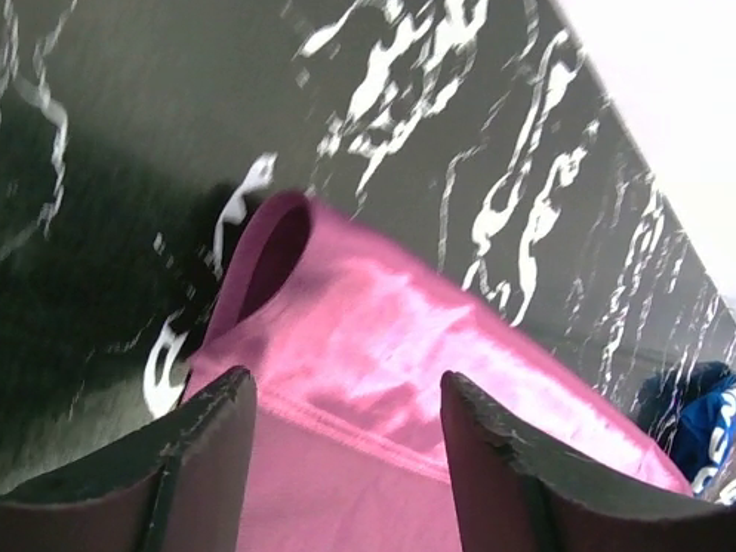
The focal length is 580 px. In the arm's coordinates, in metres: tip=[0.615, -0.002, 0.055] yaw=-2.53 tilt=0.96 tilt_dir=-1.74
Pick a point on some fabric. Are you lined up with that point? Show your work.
Fabric: pixel (345, 329)
Where the gripper would land if it went straight down: (281, 356)
Offset right in the picture ~ 0.024 m
Offset up in the picture ~ 0.004 m
Picture right, in the arm's axes = (cos(yaw), sin(yaw)) = (cos(-2.53), sin(-2.53)) = (-0.819, -0.574)
Picture up, in the arm's axes = (-sin(yaw), cos(yaw)) = (0.574, -0.819)
Move = offset right * picture right + offset up * picture up = 0.024 * (-0.819, -0.574) + 0.004 * (0.574, -0.819) = (-0.017, -0.017) m
Goal = tip + move = (0.615, -0.002) + (-0.017, -0.017) = (0.598, -0.019) m
Length of the move = sqrt((-0.017)**2 + (-0.017)**2) = 0.024 m
Lined up (within 0.02 m)? 0.024 >= 0.02, so no
